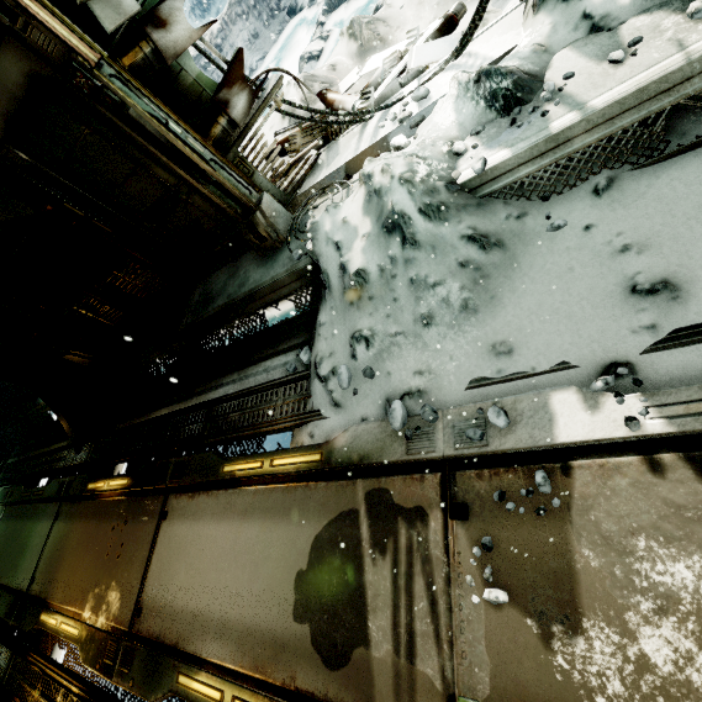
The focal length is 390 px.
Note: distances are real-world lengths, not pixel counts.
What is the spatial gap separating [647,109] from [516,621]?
2957mm

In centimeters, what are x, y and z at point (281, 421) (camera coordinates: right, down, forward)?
(-67, 68, 379)

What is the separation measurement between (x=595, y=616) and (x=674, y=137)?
2683 millimetres

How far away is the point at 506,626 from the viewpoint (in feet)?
6.62

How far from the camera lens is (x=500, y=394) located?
2.54 meters

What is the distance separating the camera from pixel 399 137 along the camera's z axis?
11.9 feet

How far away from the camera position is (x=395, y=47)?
16.4 ft

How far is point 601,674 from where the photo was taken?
1.73 m

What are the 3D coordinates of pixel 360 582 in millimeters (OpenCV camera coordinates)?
(64, 1553, 2619)

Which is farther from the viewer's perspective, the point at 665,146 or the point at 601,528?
the point at 665,146

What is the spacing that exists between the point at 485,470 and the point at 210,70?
18.6 m

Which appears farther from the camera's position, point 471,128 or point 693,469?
point 471,128

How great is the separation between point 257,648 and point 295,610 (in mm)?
456

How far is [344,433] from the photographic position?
320cm

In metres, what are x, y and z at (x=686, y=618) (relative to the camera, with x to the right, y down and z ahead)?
(1.39, 1.11, 1.64)

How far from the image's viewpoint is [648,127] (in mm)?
2486

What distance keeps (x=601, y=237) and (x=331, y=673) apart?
10.6 feet

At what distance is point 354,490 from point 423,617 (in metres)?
0.93

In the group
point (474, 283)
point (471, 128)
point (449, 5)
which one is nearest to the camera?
point (474, 283)

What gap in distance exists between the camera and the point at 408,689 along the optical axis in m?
2.17

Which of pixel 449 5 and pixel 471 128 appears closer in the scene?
pixel 471 128

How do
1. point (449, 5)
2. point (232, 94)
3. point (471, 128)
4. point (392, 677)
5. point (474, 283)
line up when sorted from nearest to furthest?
point (392, 677)
point (474, 283)
point (471, 128)
point (232, 94)
point (449, 5)

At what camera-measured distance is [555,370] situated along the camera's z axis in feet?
7.77
